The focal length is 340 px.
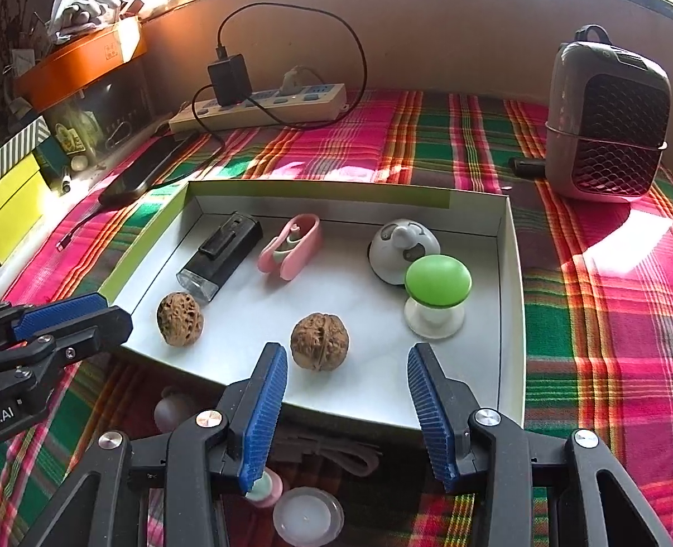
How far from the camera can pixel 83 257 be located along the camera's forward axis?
279 mm

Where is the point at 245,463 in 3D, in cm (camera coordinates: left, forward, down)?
(2.1, 6.8, 4.4)

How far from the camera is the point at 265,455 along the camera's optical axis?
3.17 inches

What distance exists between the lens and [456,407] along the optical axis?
0.262ft

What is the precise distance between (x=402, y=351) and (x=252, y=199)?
158mm

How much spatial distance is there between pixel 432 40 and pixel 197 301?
0.428 meters

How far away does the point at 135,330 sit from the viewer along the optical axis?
204mm

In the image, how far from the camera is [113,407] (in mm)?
168

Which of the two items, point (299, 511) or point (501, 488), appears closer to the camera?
point (501, 488)

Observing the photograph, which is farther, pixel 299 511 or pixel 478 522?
pixel 299 511

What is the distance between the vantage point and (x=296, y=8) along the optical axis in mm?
382

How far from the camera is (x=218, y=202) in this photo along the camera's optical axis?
0.865ft

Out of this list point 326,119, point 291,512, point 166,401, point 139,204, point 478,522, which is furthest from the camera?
point 326,119

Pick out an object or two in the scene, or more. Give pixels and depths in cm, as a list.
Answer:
- orange box (85,60): 33.3 cm
- white power strip (300,111): 37.9 cm
- black charger (230,79): 38.8 cm
- grey heater (606,126): 17.5 cm
- plaid cloth (626,339): 15.0 cm

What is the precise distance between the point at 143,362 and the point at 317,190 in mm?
156

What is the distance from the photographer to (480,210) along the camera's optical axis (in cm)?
20.3

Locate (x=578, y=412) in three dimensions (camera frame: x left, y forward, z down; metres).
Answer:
(-0.121, 0.131, 0.071)

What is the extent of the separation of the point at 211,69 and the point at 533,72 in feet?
1.433
